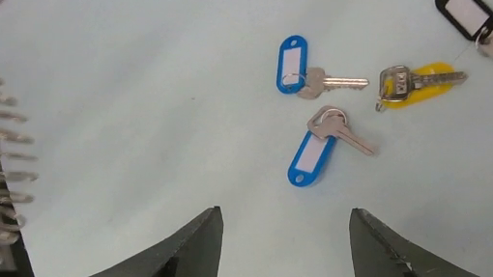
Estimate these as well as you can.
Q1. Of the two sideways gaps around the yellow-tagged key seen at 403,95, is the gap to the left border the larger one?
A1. Yes

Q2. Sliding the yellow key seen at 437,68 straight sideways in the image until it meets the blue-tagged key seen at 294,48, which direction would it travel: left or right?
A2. Left

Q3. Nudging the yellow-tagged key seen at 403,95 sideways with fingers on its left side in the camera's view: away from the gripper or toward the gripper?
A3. Away from the gripper

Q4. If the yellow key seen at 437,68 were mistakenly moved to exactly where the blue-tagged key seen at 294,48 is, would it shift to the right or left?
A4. Left

